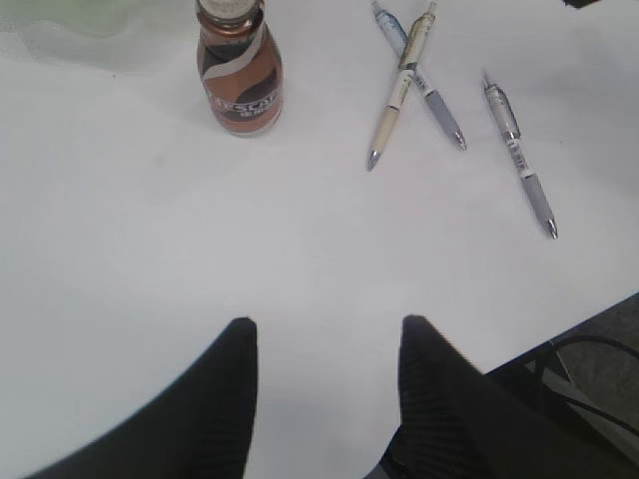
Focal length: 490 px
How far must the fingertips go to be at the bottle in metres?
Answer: 0.225 meters
